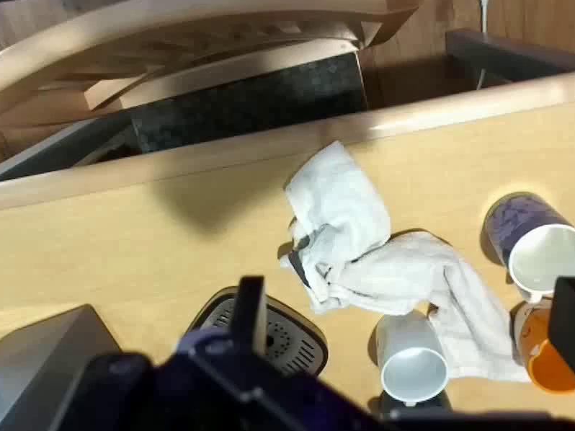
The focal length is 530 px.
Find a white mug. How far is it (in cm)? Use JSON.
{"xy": [410, 354], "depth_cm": 64.0}
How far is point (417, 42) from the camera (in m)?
1.32
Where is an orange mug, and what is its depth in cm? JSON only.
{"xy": [551, 373], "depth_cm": 62.3}
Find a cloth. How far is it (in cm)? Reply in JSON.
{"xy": [365, 272], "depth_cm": 61.2}
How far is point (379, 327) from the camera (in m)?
0.65
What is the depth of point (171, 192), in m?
0.58
